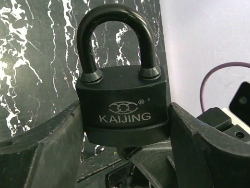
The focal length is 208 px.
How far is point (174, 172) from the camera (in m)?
0.177
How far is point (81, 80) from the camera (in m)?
0.122
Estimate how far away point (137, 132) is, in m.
0.121
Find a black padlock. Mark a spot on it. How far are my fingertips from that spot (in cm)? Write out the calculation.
Where the fingertips would meet: at (127, 107), depth ≈ 14.9 cm
Black padlock: at (123, 99), depth ≈ 11.4 cm
Forward = object depth - fingertip depth = 11.4 - 14.9 = -3.5 cm
Right of the fingertips ≈ -0.1 cm
Down from the fingertips ≈ -0.8 cm
Total distance = √(forward² + right² + down²) = √((-3.5)² + (-0.1)² + (-0.8)²) = 3.6 cm
